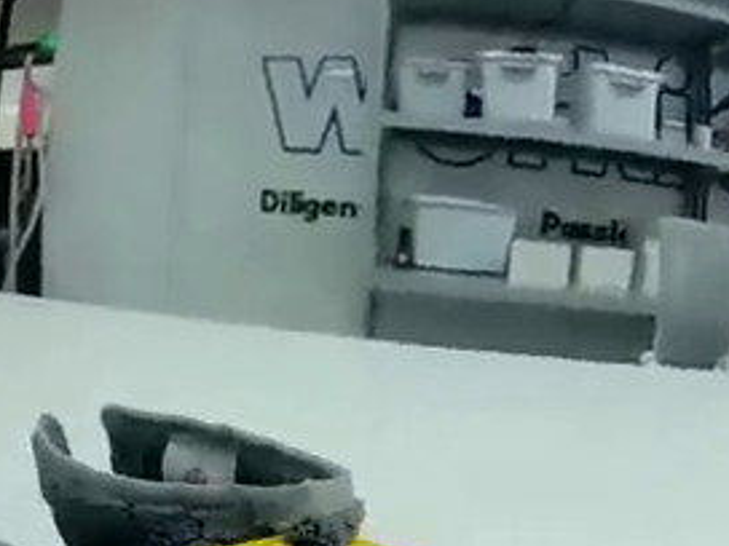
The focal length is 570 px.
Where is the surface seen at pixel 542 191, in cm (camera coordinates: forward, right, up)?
(246.5, 80.9, 36.6)

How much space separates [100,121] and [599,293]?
2.354m

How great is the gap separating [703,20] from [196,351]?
2141 mm

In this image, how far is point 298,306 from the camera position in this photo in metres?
2.642

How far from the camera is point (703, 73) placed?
226.4cm

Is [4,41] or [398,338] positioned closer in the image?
[398,338]

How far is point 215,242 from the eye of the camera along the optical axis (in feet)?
8.666

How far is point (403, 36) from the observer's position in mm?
2442

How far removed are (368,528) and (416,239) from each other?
183.1 centimetres

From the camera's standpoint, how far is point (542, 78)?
1.788 m

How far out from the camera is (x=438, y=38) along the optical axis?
242.6 centimetres

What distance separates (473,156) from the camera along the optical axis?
2.477 meters

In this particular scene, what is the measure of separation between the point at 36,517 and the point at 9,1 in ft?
13.396

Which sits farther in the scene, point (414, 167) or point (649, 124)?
point (414, 167)

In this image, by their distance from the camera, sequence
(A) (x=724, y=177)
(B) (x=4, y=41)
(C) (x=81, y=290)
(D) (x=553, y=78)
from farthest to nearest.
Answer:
(B) (x=4, y=41) → (C) (x=81, y=290) → (A) (x=724, y=177) → (D) (x=553, y=78)

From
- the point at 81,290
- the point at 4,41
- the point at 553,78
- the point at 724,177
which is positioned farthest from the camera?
the point at 4,41

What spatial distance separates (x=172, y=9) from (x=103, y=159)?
81.3cm

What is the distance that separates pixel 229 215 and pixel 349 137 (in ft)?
2.213

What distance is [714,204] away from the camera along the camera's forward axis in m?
2.324

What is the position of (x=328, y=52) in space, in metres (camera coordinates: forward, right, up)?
(2.502, -0.150, 1.029)

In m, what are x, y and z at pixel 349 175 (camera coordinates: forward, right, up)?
(2.554, -0.062, 0.443)

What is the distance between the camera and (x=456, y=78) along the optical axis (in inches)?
79.11
